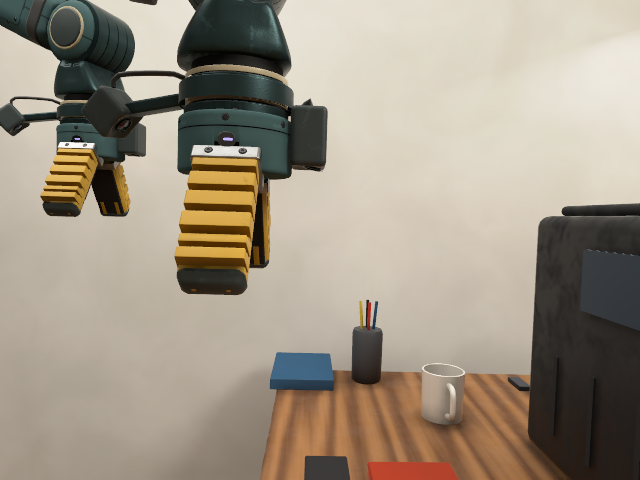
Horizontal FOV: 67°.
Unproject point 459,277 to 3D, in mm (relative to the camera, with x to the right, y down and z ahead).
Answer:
(416, 112, 1430)

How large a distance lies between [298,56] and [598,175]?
95.3 centimetres

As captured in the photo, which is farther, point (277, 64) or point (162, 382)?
point (162, 382)

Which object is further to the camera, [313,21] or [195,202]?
[313,21]

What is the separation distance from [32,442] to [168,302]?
0.585 metres

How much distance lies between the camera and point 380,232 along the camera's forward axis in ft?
4.653

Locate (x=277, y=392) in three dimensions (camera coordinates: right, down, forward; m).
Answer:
(-0.098, 0.352, 1.105)

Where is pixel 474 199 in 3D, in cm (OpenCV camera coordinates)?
(45.8, -12.0, 141.9)

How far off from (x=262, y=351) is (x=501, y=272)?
751 millimetres

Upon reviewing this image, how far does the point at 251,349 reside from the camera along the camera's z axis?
142.7 centimetres

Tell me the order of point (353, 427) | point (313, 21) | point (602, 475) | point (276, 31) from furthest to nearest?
point (313, 21)
point (353, 427)
point (602, 475)
point (276, 31)

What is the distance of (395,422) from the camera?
95.9 centimetres

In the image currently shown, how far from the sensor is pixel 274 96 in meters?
0.274

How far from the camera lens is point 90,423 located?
142.8cm

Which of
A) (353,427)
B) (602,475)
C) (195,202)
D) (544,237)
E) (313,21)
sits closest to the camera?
(195,202)

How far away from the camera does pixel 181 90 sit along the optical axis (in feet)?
0.912

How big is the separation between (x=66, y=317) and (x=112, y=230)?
292 millimetres

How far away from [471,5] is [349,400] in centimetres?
115.1

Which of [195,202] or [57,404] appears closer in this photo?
[195,202]

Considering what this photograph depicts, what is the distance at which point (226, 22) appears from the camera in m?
0.263

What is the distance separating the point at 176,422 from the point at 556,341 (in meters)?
1.108

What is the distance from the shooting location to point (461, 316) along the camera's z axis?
1.435 metres

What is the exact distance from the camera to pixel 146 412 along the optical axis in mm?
1430
